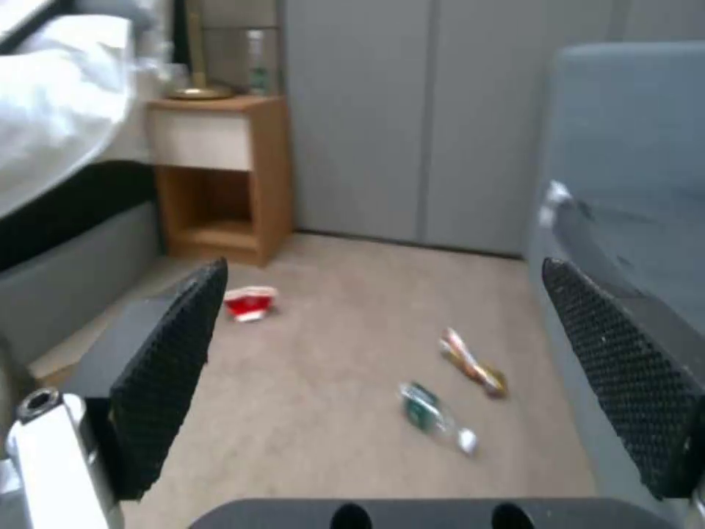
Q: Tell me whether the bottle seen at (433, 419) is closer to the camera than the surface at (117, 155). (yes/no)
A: yes
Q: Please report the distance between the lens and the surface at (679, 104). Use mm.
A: 973 mm
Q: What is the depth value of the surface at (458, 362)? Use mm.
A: 902 mm
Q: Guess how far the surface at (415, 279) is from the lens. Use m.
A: 1.283 m
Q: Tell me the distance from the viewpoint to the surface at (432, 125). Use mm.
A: 1348 mm
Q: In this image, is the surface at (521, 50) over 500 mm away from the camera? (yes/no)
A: yes
